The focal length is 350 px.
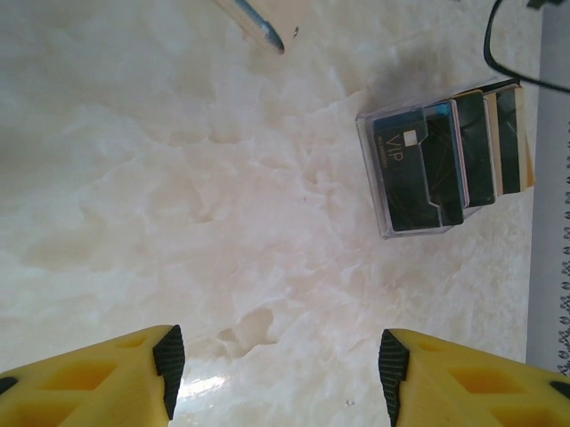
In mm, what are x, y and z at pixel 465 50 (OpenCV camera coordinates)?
(212, -189, 394)

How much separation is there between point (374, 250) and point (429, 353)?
22.5 centimetres

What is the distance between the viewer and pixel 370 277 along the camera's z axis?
0.293 m

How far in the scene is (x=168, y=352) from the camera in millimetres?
83

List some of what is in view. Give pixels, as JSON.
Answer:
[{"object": "clear tray", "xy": [376, 191]}]

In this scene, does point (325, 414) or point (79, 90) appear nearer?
point (79, 90)

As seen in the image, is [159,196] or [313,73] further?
[313,73]

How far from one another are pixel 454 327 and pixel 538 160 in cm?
39.2

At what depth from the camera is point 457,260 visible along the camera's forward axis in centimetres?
40.1

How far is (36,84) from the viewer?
0.140 m

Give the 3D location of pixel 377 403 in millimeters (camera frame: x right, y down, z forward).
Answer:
(87, 166, 308)

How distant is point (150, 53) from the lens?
0.554ft

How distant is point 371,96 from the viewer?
0.284m

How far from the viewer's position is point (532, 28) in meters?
0.546

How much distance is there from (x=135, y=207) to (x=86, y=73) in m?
0.062

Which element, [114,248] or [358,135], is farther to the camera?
[358,135]

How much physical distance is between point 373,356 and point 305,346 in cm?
8.8

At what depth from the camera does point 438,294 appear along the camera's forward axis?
374mm
